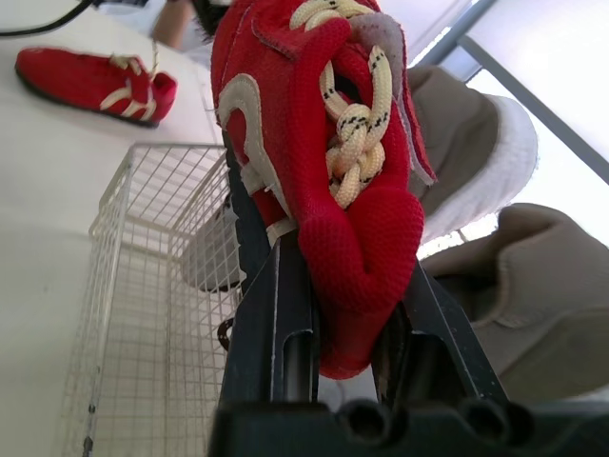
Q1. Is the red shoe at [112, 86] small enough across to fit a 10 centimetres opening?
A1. Yes.

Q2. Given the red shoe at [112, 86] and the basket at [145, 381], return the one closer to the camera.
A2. That's the basket.

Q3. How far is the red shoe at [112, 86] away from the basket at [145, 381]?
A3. Looks like 31.9 centimetres.

